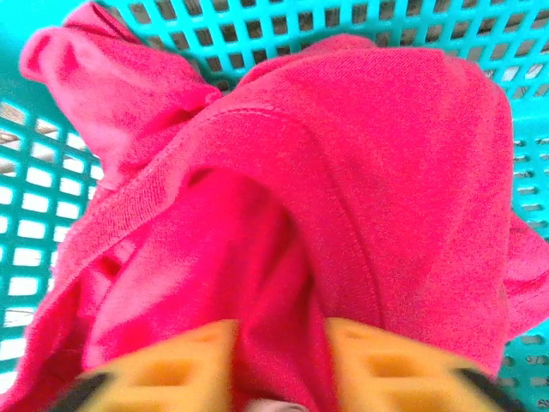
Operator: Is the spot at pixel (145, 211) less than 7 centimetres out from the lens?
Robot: No
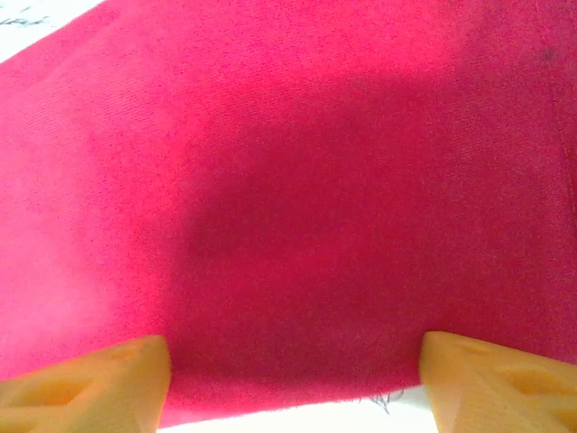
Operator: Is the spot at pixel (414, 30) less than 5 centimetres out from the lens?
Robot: No
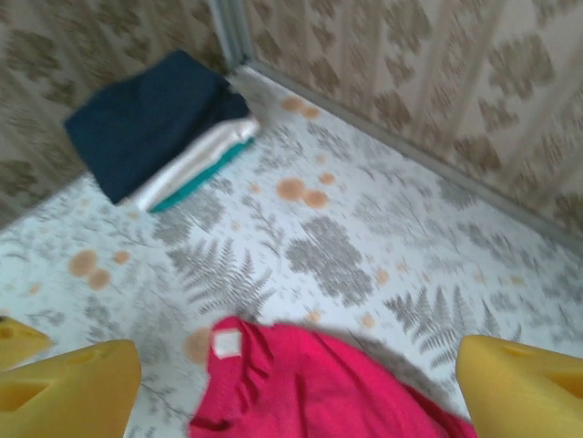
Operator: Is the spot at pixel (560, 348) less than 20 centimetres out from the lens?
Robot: No
